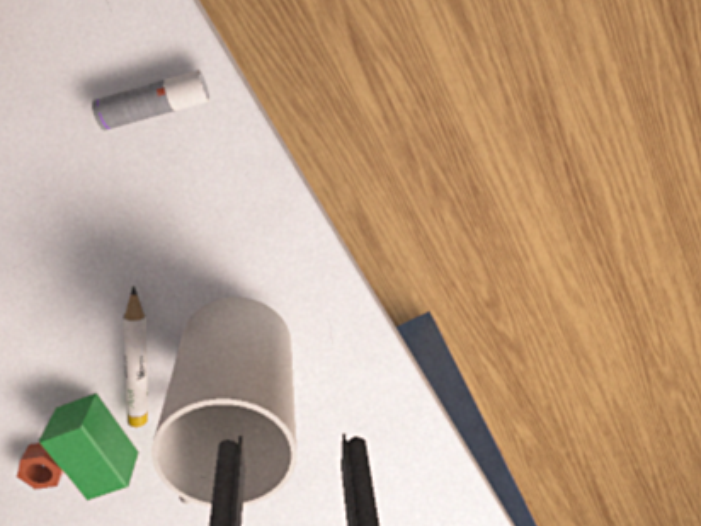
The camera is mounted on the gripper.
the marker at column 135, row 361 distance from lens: 0.373 m
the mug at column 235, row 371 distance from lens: 0.303 m
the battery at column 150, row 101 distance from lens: 0.295 m
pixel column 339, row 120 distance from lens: 1.084 m
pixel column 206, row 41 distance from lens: 0.303 m
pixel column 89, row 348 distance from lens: 0.381 m
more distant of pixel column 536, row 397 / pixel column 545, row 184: pixel column 536, row 397
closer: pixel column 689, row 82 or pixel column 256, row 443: pixel column 256, row 443
